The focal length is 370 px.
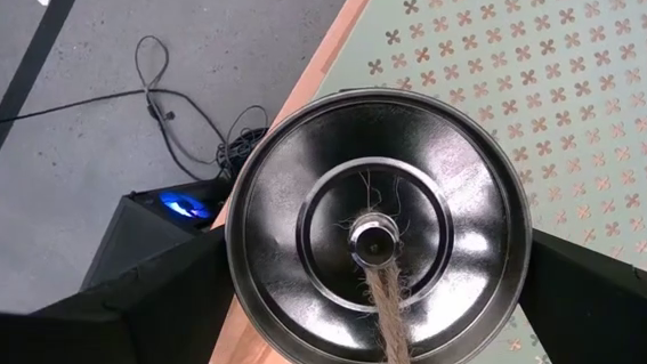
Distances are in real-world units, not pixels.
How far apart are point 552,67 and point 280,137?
13.7 centimetres

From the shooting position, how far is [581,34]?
155 millimetres

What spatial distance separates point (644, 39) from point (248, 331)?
13.63 inches

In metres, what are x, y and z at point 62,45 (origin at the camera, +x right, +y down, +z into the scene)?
(-0.796, -0.418, 1.150)

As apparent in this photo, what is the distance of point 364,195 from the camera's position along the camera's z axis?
0.302ft

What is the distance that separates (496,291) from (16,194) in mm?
1509

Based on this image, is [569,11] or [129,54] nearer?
[569,11]

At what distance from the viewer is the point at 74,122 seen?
3.826 feet

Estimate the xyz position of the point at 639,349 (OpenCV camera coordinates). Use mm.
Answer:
(55, 29, 62)

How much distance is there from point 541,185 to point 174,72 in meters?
1.157

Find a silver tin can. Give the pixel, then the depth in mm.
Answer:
(379, 232), 88 mm

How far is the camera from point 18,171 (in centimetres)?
119.9

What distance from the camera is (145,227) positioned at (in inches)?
27.21

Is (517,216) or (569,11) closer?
(517,216)

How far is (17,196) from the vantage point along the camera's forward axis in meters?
1.208

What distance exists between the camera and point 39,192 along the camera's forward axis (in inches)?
47.15

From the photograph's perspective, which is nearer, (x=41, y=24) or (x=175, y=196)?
(x=175, y=196)

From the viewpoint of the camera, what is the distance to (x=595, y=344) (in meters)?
0.071
